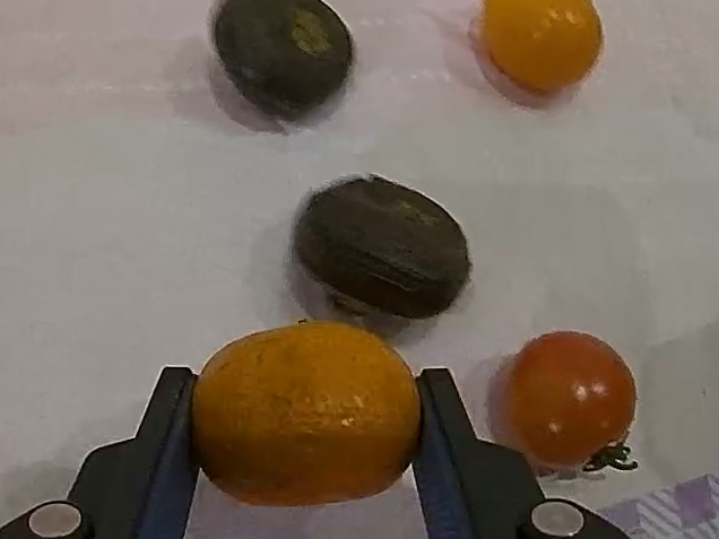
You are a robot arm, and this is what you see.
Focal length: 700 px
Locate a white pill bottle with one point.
I can't find the white pill bottle in this picture.

What gripper opening do I need for the mandarin?
It measures about 1.4 in.

Give a pixel on a smooth orange fruit, and its distance along the optical axis in inches.
x=542, y=28, 7.3 in

Point to a red tomato, then give the depth in inches.
x=573, y=398, 5.4 in

